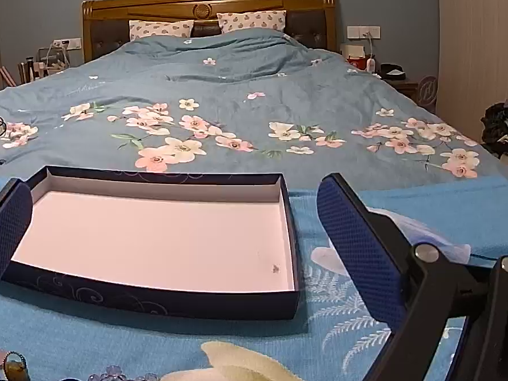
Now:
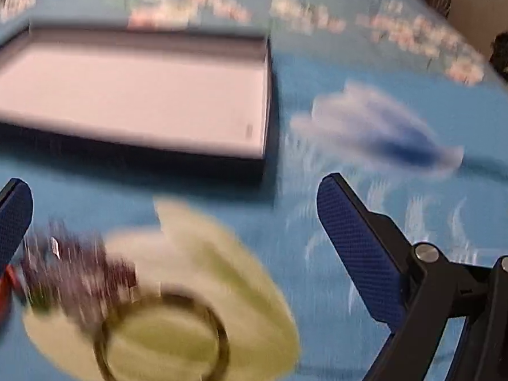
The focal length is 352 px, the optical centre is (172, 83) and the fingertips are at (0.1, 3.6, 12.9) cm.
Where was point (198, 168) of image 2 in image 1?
[236, 310]
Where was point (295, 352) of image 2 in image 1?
out of view
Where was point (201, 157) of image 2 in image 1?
[236, 296]
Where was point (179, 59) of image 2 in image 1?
[197, 204]
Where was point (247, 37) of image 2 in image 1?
[260, 179]
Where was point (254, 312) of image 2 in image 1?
out of view
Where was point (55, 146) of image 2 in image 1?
[96, 297]
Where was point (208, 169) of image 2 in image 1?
[244, 310]
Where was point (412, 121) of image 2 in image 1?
[420, 232]
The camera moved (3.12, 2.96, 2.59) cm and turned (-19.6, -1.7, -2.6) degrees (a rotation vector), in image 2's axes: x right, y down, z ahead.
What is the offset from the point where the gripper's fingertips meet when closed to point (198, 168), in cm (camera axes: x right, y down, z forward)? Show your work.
In image 1: (236, 310)
Lens distortion: too large to triangulate
Depth ~ 22.4 cm
Right of the camera = (x - centre x) * depth / focal length = (198 - 172) * 22.4 / 352 = 1.7 cm
Down from the camera = (y - centre y) * depth / focal length = (168 - 83) * 22.4 / 352 = 5.4 cm
From the fingertips = (right, down, depth) - fingertips = (1.7, 5.4, 22.4) - (0.1, 3.6, 12.9) = (1.6, 1.8, 9.5) cm
Between the fingers? no
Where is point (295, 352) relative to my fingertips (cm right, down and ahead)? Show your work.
In image 1: out of view, so can't triangulate
Depth ~ 12.3 cm
Right of the camera ~ 5.8 cm
Down from the camera ~ 12.7 cm
From the fingertips = (right, down, depth) - fingertips = (5.8, 12.7, 12.3) - (0.1, 3.6, 12.9) = (5.7, 9.1, -0.6) cm
Between the fingers? no
